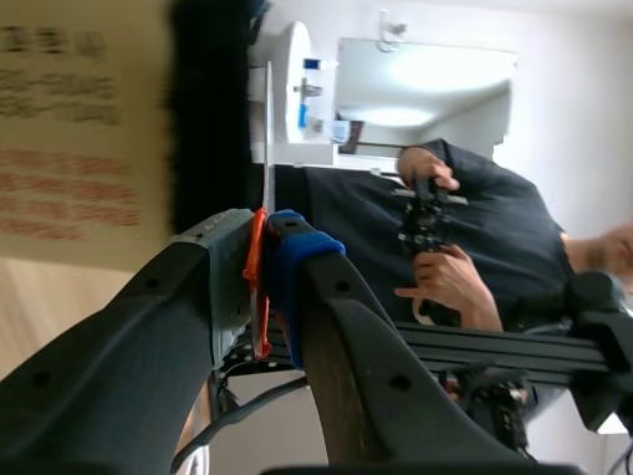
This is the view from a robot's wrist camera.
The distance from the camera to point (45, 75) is 129 millimeters.
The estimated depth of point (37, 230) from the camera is 165 millimeters.
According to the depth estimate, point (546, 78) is 2468 millimeters from the camera.
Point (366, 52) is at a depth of 2586 millimeters.
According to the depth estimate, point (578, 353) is 787 millimeters from the camera.
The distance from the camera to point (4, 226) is 166 millimeters.
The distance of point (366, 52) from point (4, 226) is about 2643 millimeters.
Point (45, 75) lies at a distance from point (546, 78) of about 2764 millimeters.
